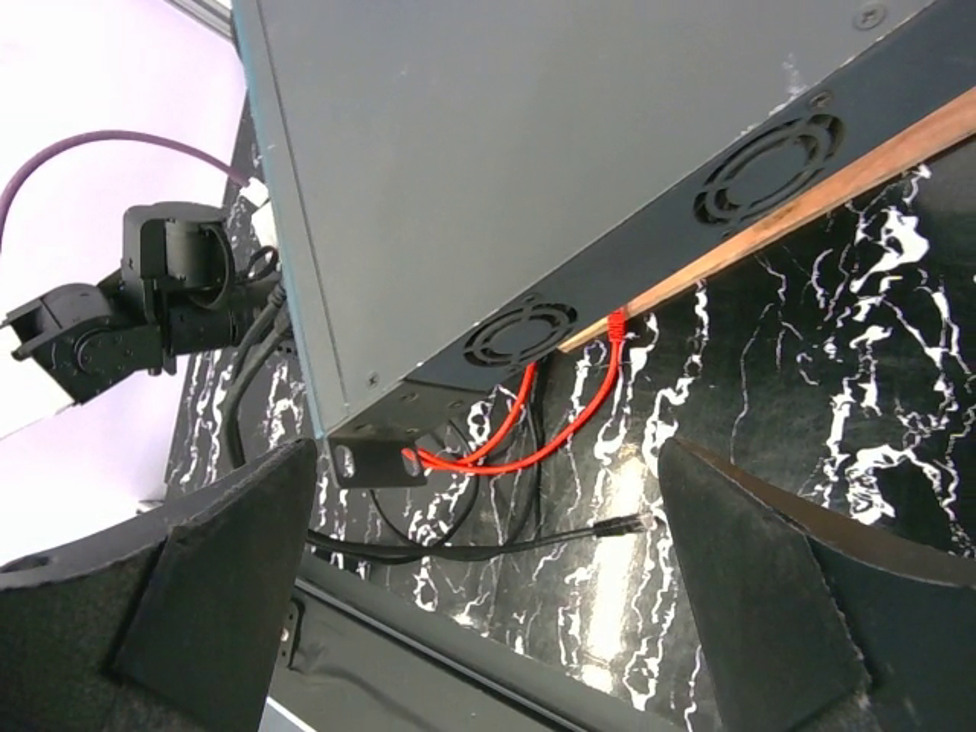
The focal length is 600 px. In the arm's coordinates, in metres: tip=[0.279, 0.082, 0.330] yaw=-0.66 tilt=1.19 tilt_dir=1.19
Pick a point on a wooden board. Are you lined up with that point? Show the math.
Wooden board: pixel (950, 122)
Where the gripper would land, going straight down: (755, 487)
Gap right in the picture ~ 0.139 m
Gap up in the picture ~ 0.214 m
Picture right, in the arm's axes = (cos(yaw), sin(yaw)) = (cos(-0.66), sin(-0.66)) = (0.790, -0.613)
Picture up, in the arm's axes = (-sin(yaw), cos(yaw)) = (0.613, 0.790)
Move = gap right * picture right + gap up * picture up = 0.139 * (0.790, -0.613) + 0.214 * (0.613, 0.790) = (0.241, 0.084) m
New position = tip + move = (0.279, 0.082) + (0.241, 0.084) = (0.520, 0.166) m
Length of the move = sqrt(0.241**2 + 0.084**2) = 0.255 m
Lined up (within 0.02 m)? 0.255 >= 0.02, so no
